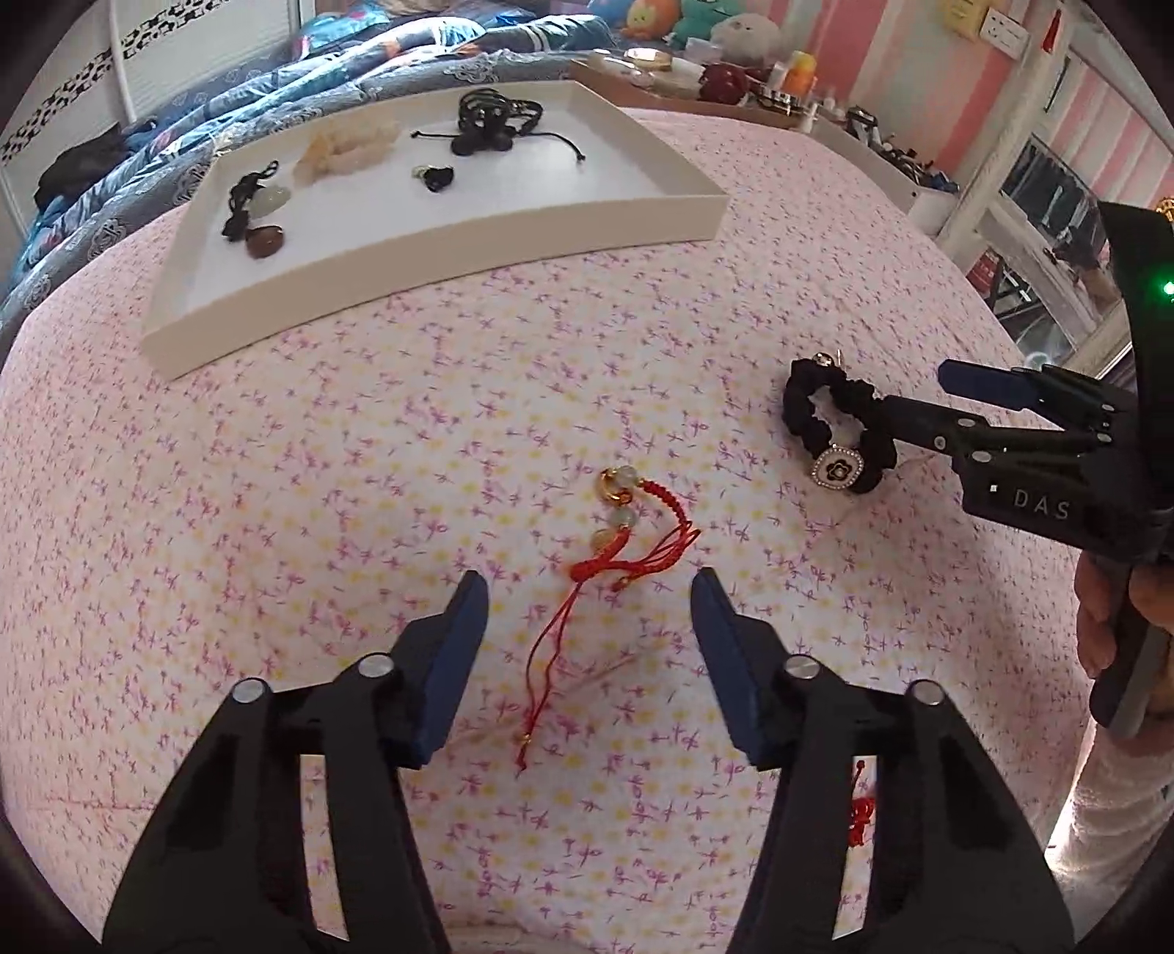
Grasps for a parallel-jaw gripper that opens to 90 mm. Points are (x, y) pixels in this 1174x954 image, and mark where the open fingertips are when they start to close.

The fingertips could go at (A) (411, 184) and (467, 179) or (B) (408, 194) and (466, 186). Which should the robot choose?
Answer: A

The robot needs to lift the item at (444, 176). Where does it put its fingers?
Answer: [[402, 187], [476, 178]]

